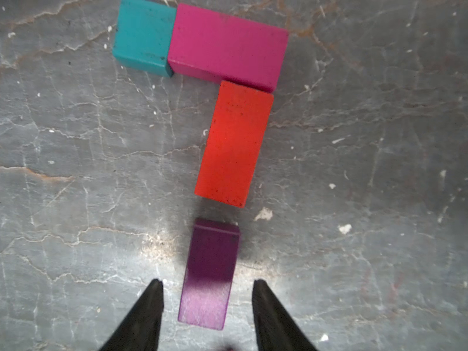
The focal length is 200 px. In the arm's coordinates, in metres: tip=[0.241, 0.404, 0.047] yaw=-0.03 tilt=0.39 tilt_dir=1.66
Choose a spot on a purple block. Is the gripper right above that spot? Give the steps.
Purple block: pixel (213, 249)
Where the gripper would land: (215, 266)
Offset right in the picture ≈ -0.001 m
Offset up in the picture ≈ 0.010 m
Picture right, in the arm's axes = (cos(yaw), sin(yaw)) = (cos(-0.03), sin(-0.03)) = (1.000, -0.030)
Picture up, in the arm's axes = (-sin(yaw), cos(yaw)) = (0.030, 1.000)
Move = offset right × picture right + offset up × picture up = -0.001 × (1.000, -0.030) + 0.010 × (0.030, 1.000) = (-0.001, 0.010) m
Goal = tip + move = (0.241, 0.404) + (-0.001, 0.010) = (0.240, 0.414) m
Length of the move = √((-0.001)² + 0.010²) = 0.010 m
Lined up (within 0.02 m)? 0.010 < 0.02, so yes
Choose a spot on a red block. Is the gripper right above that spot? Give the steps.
Red block: pixel (242, 107)
Where the gripper would land: (215, 266)
Offset right in the picture ≈ 0.014 m
Offset up in the picture ≈ 0.084 m
Picture right, in the arm's axes = (cos(yaw), sin(yaw)) = (cos(-0.03), sin(-0.03)) = (1.000, -0.030)
Picture up, in the arm's axes = (-sin(yaw), cos(yaw)) = (0.030, 1.000)
Move = offset right × picture right + offset up × picture up = 0.014 × (1.000, -0.030) + 0.084 × (0.030, 1.000) = (0.017, 0.084) m
Goal = tip + move = (0.241, 0.404) + (0.017, 0.084) = (0.258, 0.488) m
Length of the move = √(0.017² + 0.084²) = 0.086 m
Lined up (within 0.02 m)? 0.086 ≥ 0.02, so no
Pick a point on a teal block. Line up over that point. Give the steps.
Teal block: pixel (145, 20)
Where the gripper would land: (215, 266)
Offset right in the picture ≈ -0.038 m
Offset up in the picture ≈ 0.128 m
Picture right, in the arm's axes = (cos(yaw), sin(yaw)) = (cos(-0.03), sin(-0.03)) = (1.000, -0.030)
Picture up, in the arm's axes = (-sin(yaw), cos(yaw)) = (0.030, 1.000)
Move = offset right × picture right + offset up × picture up = -0.038 × (1.000, -0.030) + 0.128 × (0.030, 1.000) = (-0.034, 0.129) m
Goal = tip + move = (0.241, 0.404) + (-0.034, 0.129) = (0.207, 0.533) m
Length of the move = √((-0.034)² + 0.129²) = 0.133 m
Lined up before moving (within 0.02 m)? 0.133 ≥ 0.02, so no
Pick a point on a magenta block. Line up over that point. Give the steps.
Magenta block: pixel (223, 46)
Where the gripper would land: (215, 266)
Offset right in the picture ≈ 0.004 m
Offset up in the picture ≈ 0.114 m
Picture right, in the arm's axes = (cos(yaw), sin(yaw)) = (cos(-0.03), sin(-0.03)) = (1.000, -0.030)
Picture up, in the arm's axes = (-sin(yaw), cos(yaw)) = (0.030, 1.000)
Move = offset right × picture right + offset up × picture up = 0.004 × (1.000, -0.030) + 0.114 × (0.030, 1.000) = (0.007, 0.114) m
Goal = tip + move = (0.241, 0.404) + (0.007, 0.114) = (0.248, 0.518) m
Length of the move = √(0.007² + 0.114²) = 0.114 m
Lined up before moving (within 0.02 m)? 0.114 ≥ 0.02, so no
